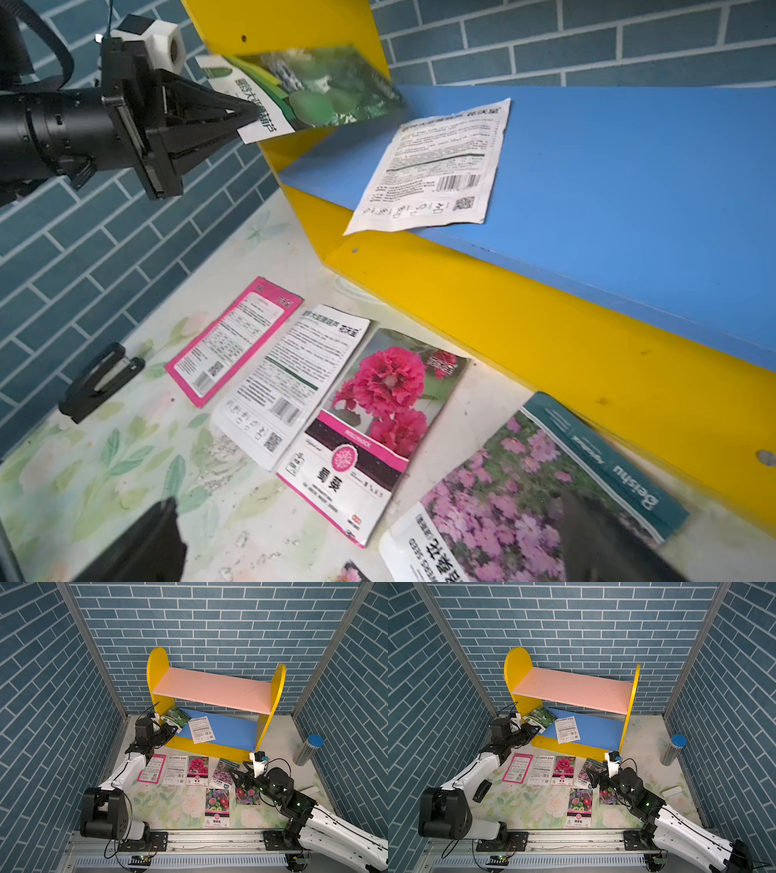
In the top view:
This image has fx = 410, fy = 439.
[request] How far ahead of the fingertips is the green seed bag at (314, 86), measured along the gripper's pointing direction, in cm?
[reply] Approx. 32.5 centimeters
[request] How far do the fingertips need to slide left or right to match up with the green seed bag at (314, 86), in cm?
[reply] 4.4 centimeters left
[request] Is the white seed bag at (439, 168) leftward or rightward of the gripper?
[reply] Right
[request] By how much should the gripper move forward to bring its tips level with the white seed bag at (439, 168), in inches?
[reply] Approx. 11.7 inches
